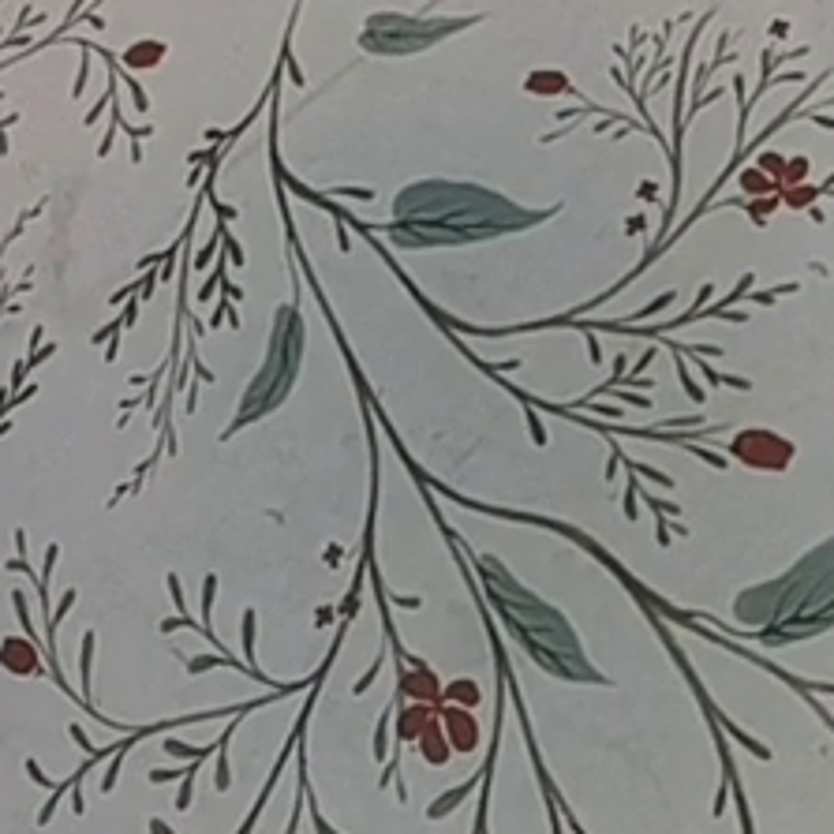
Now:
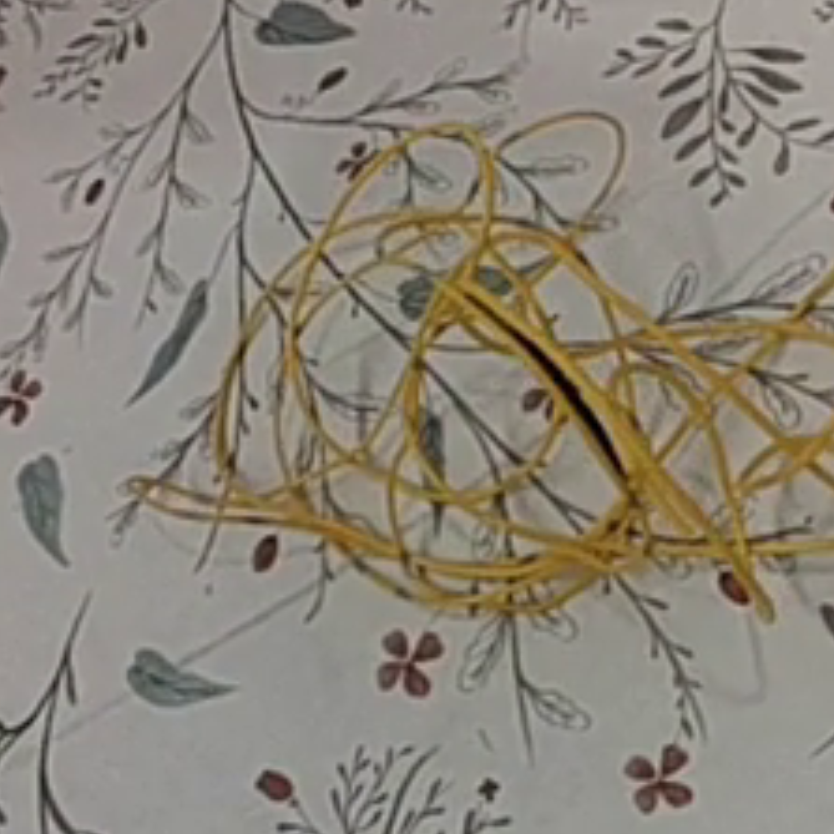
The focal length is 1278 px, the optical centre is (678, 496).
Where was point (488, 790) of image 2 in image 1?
[778, 29]
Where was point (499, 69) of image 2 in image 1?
out of view
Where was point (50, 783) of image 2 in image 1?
[284, 161]
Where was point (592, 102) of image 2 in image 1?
out of view
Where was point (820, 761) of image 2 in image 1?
out of view
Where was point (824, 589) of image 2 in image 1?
out of view
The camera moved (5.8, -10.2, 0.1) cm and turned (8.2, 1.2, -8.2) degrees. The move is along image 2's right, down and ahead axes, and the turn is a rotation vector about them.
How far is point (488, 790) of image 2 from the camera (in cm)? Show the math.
Same point in image 1: (778, 29)
Lens distortion: too large to triangulate
Depth: about 22.8 cm
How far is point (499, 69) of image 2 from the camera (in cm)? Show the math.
Same point in image 1: out of view, so can't triangulate
Depth: about 30.2 cm
